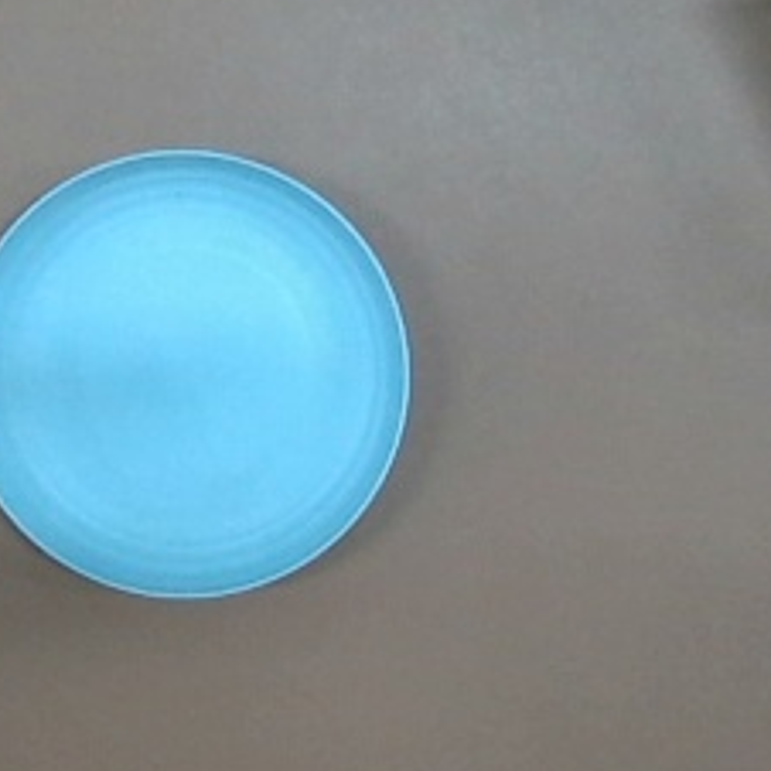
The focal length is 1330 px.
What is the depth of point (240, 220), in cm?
59.4
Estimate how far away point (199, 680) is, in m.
0.626
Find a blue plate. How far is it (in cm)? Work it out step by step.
Location: (182, 346)
Opposite edges: (184, 151), (184, 595)
Size in the image = 595 - 151 = 444 px
Physical size ≈ 20.1 cm
Distance from the camera = focal length × physical size / size in the image = 1330 × 20.1 / 444 = 60.2 cm
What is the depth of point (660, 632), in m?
0.625
